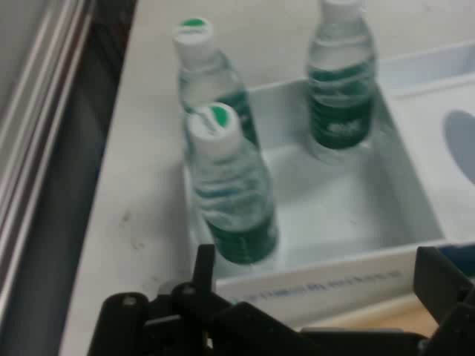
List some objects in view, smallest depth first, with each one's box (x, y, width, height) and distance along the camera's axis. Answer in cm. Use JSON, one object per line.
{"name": "clear plastic water bottle", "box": [186, 103, 92, 162], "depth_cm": 30.9}
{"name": "clear plastic water bottle", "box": [173, 18, 86, 130], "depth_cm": 36.4}
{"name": "clear plastic water bottle", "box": [307, 0, 69, 164], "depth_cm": 36.8}
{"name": "white cardboard box", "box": [215, 42, 260, 284], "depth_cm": 42.9}

